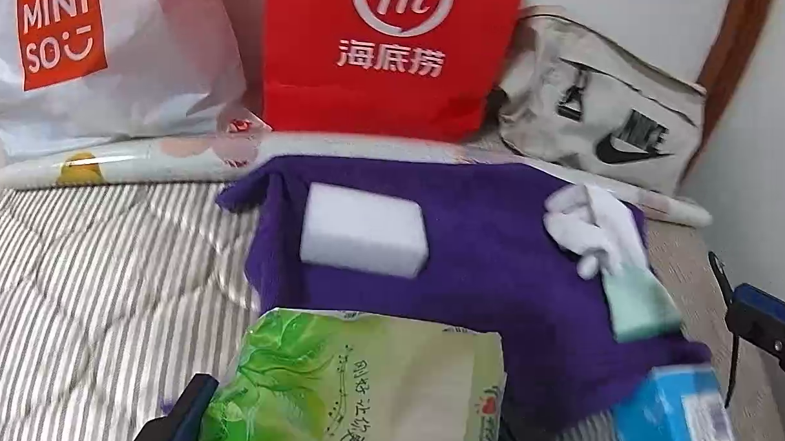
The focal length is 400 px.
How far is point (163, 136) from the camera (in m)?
0.294
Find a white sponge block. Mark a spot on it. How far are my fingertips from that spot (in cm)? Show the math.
Where the fingertips would meet: at (342, 380), depth ≈ 13.1 cm
White sponge block: at (366, 233), depth ≈ 25.5 cm
Ahead = object depth - fingertip depth = 25.5 - 13.1 = 12.4 cm
Right of the fingertips ≈ 1.5 cm
Down from the fingertips ≈ -6.3 cm
Distance = √(ahead² + right² + down²) = √(12.4² + 1.5² + (-6.3)²) = 14.0 cm
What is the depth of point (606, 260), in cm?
27.9
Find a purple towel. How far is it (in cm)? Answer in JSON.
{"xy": [477, 267], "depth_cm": 29.5}
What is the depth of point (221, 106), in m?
0.318
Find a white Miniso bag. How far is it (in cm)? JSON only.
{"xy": [91, 22], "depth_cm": 19.7}
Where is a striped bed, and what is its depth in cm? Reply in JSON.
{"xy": [78, 319], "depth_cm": 22.6}
